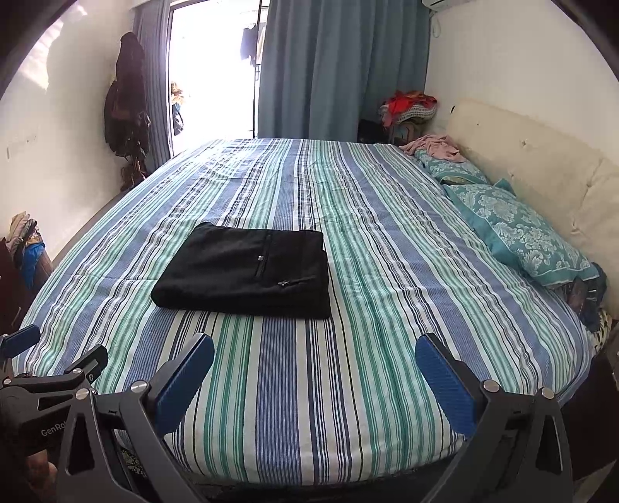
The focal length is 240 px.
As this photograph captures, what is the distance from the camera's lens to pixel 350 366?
0.32 metres

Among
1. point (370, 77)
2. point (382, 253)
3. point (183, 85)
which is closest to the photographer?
point (382, 253)

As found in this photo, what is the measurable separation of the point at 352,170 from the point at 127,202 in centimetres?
100.5

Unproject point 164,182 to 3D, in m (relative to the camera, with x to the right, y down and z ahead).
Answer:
(-0.638, -0.360, 0.837)

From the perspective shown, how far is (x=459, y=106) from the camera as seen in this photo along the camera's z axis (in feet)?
3.88

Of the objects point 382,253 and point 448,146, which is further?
point 448,146

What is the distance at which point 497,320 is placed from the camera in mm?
387

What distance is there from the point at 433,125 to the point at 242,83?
7.835ft

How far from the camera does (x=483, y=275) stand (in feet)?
1.68

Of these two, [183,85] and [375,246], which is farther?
[183,85]

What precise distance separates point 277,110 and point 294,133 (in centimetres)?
31.0

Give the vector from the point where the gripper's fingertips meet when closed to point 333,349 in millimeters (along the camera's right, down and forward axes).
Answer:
(30, 87, 210)

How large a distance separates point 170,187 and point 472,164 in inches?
62.54

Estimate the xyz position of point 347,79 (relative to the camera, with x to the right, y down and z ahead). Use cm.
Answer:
(32.3, -175.9, 171.4)

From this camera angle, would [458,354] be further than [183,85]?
No

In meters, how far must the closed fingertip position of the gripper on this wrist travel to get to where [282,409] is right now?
0.20

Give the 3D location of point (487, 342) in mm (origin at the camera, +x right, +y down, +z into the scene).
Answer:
(333, 145, 348)

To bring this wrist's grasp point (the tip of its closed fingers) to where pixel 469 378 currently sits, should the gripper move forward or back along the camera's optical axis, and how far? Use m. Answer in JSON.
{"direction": "back", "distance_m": 0.061}

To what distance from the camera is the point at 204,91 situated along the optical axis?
91.67 inches

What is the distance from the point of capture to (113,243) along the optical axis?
50.0 centimetres

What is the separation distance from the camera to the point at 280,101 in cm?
194.2

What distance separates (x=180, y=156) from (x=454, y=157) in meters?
1.61

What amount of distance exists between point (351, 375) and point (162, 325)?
1.016ft

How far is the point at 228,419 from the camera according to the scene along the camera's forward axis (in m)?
0.24

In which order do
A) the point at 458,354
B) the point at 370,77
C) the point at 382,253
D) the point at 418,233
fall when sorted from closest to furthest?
the point at 458,354 → the point at 382,253 → the point at 418,233 → the point at 370,77

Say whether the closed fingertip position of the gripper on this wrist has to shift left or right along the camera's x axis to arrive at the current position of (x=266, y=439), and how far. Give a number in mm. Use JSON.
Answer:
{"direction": "left", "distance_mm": 57}

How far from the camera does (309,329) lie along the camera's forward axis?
36.4cm
